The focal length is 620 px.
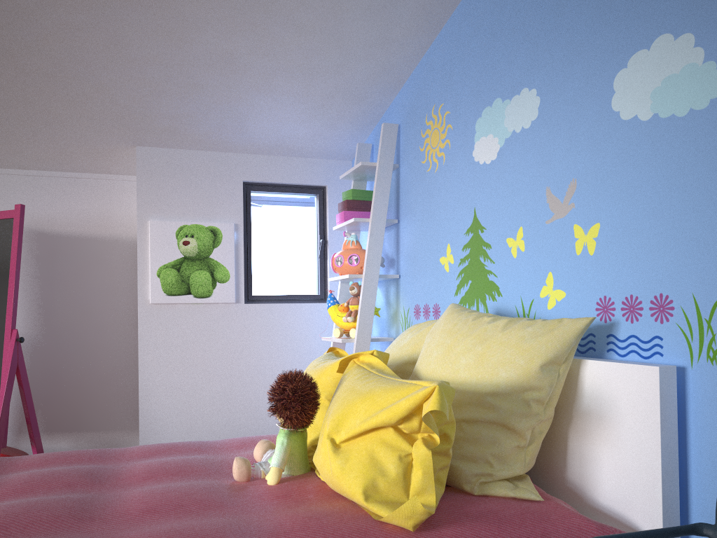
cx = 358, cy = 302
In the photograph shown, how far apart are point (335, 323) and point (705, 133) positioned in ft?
6.57

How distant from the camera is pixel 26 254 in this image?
343 centimetres

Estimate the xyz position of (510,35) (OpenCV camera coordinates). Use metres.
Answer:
(0.52, -0.91, 2.11)

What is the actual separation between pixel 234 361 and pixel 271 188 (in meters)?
1.00

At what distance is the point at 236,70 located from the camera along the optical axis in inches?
108

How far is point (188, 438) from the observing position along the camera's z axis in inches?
132

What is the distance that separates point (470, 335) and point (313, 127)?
1884 mm

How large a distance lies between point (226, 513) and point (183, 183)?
2.29 m

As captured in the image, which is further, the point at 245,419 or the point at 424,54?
the point at 245,419

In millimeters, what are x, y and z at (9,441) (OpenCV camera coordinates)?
(-1907, 757, 3388)

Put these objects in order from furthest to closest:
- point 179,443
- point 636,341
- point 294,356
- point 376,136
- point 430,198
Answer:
point 294,356 → point 376,136 → point 430,198 → point 179,443 → point 636,341

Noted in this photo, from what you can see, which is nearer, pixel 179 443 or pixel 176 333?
pixel 179 443

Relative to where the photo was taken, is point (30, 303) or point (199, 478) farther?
point (30, 303)

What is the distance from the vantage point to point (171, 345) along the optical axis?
131 inches

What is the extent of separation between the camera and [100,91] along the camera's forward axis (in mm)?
2790

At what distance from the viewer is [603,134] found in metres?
1.69

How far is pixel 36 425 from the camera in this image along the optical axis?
9.74ft

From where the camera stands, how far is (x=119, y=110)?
9.68 ft

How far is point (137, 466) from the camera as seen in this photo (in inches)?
76.7

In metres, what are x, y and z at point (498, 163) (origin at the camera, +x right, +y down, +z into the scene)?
(0.49, -0.49, 2.19)

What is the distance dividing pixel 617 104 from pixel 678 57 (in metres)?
0.21

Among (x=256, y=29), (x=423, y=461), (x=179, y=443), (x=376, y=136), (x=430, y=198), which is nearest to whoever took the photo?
(x=423, y=461)

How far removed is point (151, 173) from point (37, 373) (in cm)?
128
